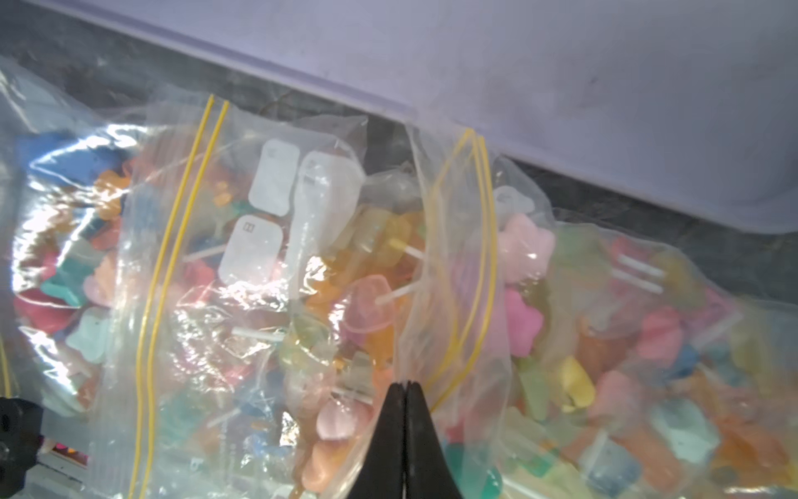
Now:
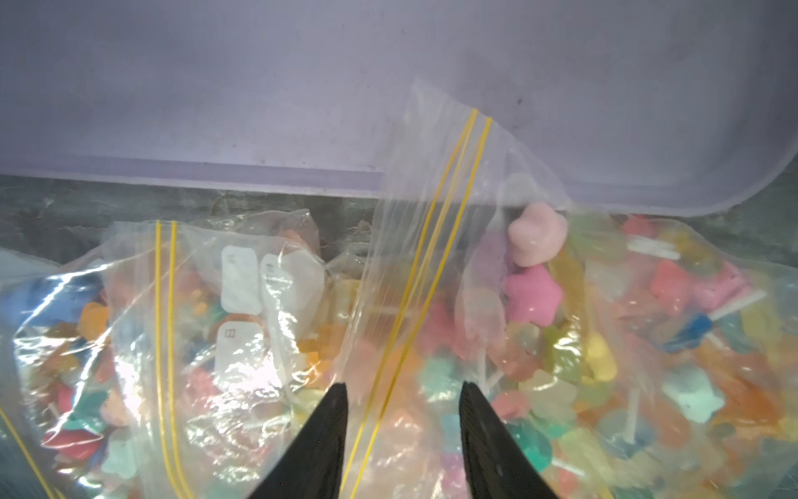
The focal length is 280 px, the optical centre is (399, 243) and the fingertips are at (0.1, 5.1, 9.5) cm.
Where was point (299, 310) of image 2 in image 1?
[326, 219]
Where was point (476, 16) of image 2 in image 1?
out of view
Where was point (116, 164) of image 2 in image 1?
[182, 38]
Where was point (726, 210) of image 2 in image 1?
[783, 235]
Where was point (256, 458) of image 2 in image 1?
[239, 368]
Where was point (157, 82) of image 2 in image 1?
out of view
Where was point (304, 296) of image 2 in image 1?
[336, 206]
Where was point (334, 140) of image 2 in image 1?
[403, 72]
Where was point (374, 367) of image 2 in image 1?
[385, 306]
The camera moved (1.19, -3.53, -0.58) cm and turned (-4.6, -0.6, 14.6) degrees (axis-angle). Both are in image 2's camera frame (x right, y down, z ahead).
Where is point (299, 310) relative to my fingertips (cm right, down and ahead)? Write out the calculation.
In image 1: (326, 219)
Lens distortion: small
Corrected for the turn = (326, 219) rotated by (4.6, 0.6, -14.6) degrees = (322, 215)
Parallax in y = 215 - 310 = -95 px
Pixels from centre = 215 - 243 = -28 px
Depth = (focal length * move down - pixels from centre * move ahead) / parallax = (280 * (-3.53) - (-28) * (-0.58)) / (-95) = (-988.4 - 16.24) / (-95) = -1004.64 / (-95) = 10.6 cm
Right of the camera ~ -3.8 cm
Down from the camera ~ 2.3 cm
From the fingertips = (right, down, depth) - fingertips = (-3.8, 2.3, 10.6) - (0.1, 5.1, 9.5) = (-3.9, -2.8, 1.1) cm
If I closed now, would that point be between the fingertips? no
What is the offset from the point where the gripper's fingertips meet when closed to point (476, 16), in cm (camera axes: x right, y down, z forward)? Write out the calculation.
In image 1: out of view, so can't triangulate
Depth by eye ~ 10.8 cm
Right of the camera ~ 3.0 cm
Down from the camera ~ -8.2 cm
From the fingertips = (right, down, depth) - fingertips = (3.0, -8.2, 10.8) - (0.1, 5.1, 9.5) = (2.9, -13.3, 1.3) cm
If I closed now, would that point be between the fingertips? no
